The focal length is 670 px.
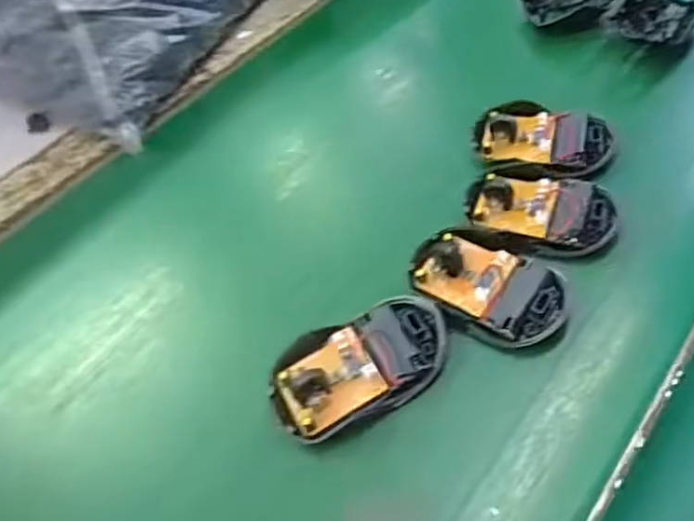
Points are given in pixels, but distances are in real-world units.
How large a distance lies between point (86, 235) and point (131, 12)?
0.17 meters

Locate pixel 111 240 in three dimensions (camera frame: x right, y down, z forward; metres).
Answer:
(-0.159, -0.016, 0.520)

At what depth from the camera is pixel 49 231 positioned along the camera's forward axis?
0.49 metres

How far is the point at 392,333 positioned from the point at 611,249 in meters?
0.14

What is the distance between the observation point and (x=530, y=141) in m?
0.44

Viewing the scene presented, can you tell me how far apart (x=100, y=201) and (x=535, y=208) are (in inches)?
11.95

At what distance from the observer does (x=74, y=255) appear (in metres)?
0.50

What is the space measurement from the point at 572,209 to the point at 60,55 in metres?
0.38

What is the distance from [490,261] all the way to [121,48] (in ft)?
1.04

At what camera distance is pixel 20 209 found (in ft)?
1.67

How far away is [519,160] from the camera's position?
431 millimetres

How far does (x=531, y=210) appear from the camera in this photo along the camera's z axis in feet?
1.33

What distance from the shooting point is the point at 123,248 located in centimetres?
52.8

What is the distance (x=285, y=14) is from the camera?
23.63 inches

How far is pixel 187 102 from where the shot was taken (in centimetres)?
55.1

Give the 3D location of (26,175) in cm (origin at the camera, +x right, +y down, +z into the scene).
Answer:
(-21.8, -6.3, 52.8)

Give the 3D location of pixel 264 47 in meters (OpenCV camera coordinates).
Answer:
(-0.066, -0.182, 0.587)
